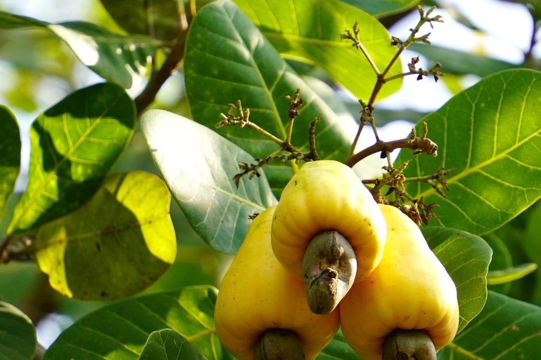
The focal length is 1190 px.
The cluster of cashew fruit at [335, 289] is at a depth of 41.3 centimeters.
For the surface at [191, 195] versus the green leaf at [124, 345], closer to the camera is the surface at [191, 195].
The distance between the lens and the surface at [181, 130] is 48.1 centimeters.
The depth at the surface at [360, 72] is 62.4 centimeters.
In this image, the depth of the surface at [114, 180] is roughly 60.7 centimeters.
